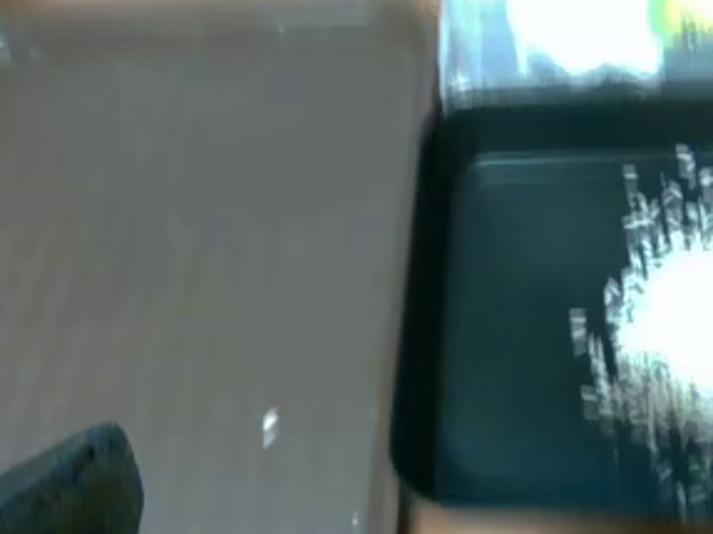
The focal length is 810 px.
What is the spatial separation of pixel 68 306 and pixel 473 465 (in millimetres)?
198

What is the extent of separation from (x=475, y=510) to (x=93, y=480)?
0.221m

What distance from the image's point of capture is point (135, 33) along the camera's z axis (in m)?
0.492

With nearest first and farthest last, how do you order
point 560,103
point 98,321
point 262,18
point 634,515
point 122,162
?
point 634,515, point 560,103, point 98,321, point 122,162, point 262,18

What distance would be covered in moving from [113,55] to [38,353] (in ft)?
0.612

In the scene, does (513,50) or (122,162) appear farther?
(122,162)

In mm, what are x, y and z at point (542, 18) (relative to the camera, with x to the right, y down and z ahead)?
(84, -112, 349)

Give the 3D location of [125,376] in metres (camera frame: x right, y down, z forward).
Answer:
(-0.093, 0.044, 0.367)

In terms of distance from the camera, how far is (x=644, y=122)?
353 mm

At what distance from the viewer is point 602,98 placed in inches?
13.74

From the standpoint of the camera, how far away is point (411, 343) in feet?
1.049

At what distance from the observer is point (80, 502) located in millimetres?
94

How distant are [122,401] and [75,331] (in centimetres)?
4.5

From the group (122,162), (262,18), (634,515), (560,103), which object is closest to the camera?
(634,515)

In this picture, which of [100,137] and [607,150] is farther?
[100,137]

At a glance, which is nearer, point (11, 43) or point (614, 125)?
point (614, 125)

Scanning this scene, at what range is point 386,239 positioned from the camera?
37.3 cm

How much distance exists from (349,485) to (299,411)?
0.038 metres

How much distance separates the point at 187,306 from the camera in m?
0.379

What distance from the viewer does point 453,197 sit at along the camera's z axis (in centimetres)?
37.6

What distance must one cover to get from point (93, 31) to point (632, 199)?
332mm

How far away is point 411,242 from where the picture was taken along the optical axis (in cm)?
32.4

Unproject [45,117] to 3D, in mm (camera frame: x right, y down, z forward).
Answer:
(-162, -81, 465)
